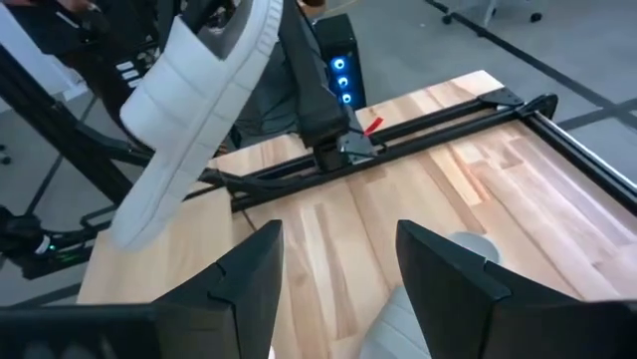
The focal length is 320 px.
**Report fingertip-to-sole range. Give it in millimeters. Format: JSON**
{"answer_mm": 149}

